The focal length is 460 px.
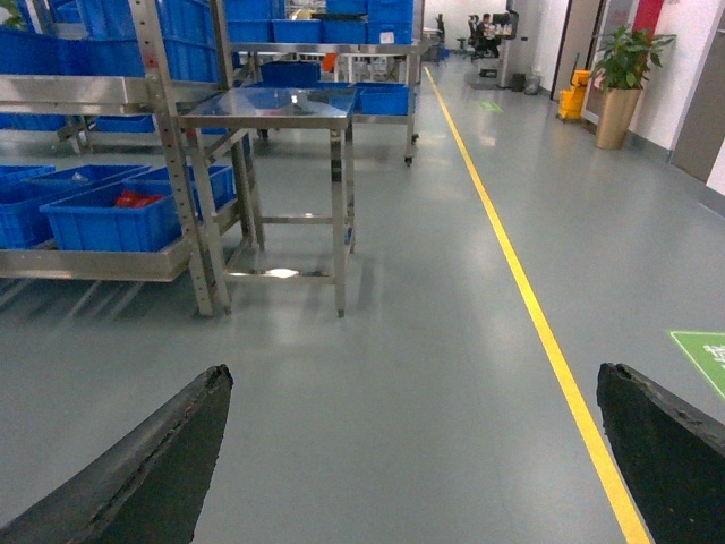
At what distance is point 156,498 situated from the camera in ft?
0.237

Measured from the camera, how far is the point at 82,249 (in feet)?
5.037

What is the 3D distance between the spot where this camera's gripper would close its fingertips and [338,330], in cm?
167.4

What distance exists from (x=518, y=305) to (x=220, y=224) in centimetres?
134.8

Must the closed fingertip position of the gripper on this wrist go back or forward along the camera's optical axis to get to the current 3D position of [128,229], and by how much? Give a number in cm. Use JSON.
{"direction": "forward", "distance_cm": 139.6}

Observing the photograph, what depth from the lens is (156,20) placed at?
1294 mm

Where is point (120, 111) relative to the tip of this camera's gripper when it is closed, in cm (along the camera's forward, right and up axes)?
(117.5, -71.0, 50.4)

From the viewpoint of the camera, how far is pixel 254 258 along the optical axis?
2296 mm

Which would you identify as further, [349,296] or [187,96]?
[349,296]

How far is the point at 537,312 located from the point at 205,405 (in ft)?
6.400

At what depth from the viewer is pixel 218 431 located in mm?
94

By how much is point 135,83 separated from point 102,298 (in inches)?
40.70

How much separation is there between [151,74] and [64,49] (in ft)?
2.211

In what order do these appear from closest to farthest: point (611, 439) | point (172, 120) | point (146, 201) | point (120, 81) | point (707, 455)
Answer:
point (707, 455) < point (611, 439) < point (120, 81) < point (172, 120) < point (146, 201)

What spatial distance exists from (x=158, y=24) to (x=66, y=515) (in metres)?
1.575

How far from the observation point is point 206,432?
0.087m

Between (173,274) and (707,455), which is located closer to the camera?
(707,455)

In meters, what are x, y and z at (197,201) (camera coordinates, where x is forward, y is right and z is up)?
(1.644, -0.622, 0.293)

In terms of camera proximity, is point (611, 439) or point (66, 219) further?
point (66, 219)

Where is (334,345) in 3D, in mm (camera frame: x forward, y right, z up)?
(1683, -129, -234)

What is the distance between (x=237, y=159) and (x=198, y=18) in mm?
567

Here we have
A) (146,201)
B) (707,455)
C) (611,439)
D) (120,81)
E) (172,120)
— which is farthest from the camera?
(146,201)

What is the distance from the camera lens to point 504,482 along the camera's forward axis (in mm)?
1195

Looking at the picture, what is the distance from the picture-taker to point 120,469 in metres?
0.068

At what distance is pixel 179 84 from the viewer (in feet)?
5.244

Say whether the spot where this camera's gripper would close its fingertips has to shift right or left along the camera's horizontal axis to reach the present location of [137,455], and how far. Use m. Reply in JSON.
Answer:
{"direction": "left", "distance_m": 0.045}

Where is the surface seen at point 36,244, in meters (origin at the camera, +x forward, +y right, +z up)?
(1.611, -1.182, 0.135)
